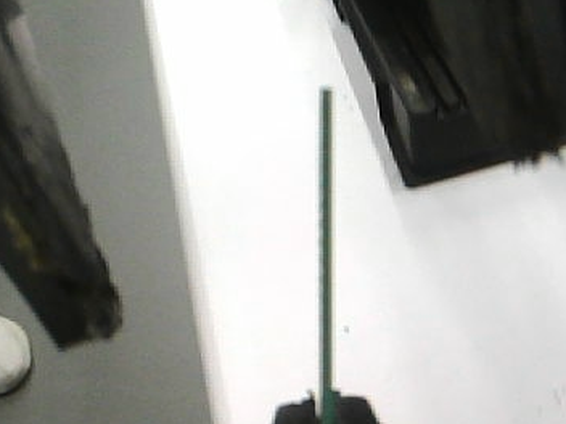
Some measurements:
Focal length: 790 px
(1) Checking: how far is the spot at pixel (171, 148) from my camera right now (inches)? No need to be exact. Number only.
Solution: 16
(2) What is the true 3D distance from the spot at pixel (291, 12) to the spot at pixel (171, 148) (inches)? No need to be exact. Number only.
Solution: 5
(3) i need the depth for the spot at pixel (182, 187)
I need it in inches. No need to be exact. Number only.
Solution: 15
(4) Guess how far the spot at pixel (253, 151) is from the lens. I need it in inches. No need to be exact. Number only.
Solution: 16
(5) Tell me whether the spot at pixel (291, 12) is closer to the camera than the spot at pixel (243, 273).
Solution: Nope.
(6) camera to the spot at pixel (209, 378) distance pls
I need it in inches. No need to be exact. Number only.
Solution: 13
